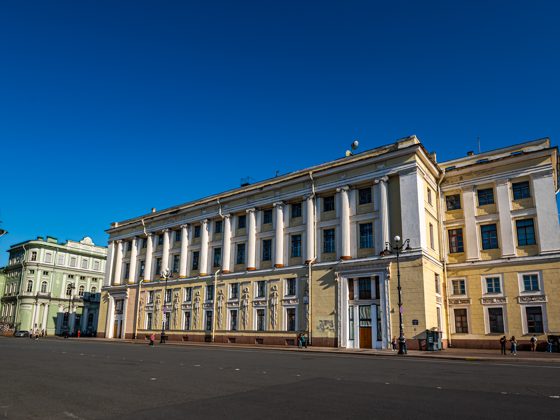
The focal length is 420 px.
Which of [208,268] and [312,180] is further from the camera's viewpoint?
[208,268]

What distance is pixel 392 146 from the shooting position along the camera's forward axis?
34.6 metres

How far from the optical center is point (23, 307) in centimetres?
7234

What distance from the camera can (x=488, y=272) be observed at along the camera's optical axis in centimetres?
3354

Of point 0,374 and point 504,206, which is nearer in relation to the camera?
point 0,374

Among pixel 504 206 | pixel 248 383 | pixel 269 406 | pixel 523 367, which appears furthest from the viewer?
pixel 504 206

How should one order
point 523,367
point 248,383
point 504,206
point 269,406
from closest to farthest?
point 269,406 → point 248,383 → point 523,367 → point 504,206

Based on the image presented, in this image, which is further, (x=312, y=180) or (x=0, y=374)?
(x=312, y=180)

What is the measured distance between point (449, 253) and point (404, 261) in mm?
7108

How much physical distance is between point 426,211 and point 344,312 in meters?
10.6

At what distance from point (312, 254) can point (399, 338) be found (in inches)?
498

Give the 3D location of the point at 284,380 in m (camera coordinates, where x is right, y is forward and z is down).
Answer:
(0.12, 11.80, 4.83)

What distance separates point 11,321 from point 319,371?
258ft

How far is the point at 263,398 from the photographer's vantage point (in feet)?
29.2

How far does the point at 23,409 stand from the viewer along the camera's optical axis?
7764mm

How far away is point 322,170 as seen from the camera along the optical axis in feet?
124

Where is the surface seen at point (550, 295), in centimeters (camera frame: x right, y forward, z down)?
(1995, 3048, 627)

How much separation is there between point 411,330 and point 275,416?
25.5 metres

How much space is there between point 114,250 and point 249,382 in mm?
52067

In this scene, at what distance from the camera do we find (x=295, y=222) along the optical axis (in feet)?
129

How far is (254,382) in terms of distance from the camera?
37.3 ft

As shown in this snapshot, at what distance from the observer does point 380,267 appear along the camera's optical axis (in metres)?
32.6

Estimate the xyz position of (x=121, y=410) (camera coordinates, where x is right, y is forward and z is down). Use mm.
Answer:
(-2927, 7702, 3690)
